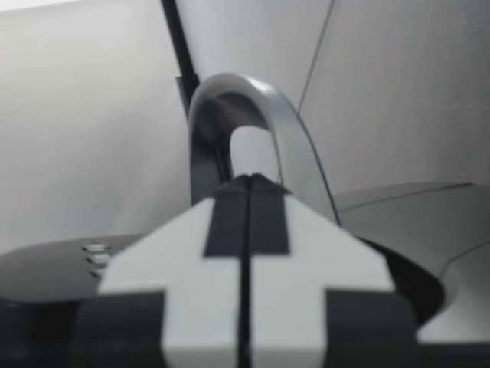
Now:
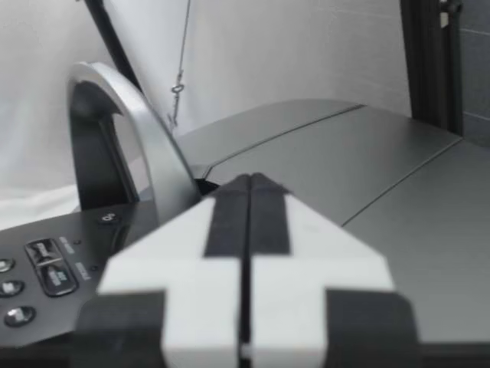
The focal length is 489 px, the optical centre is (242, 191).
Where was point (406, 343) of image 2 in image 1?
on the gripper
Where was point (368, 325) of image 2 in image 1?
on the gripper
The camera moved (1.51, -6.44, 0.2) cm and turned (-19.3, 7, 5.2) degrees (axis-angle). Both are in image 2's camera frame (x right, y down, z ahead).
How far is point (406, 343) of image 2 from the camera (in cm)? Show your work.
Same point in image 1: it moves with the camera, so can't triangulate
Depth by eye ≈ 5.9 cm
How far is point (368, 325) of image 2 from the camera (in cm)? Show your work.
Same point in image 1: it moves with the camera, so can't triangulate
Depth by eye ≈ 6.0 cm
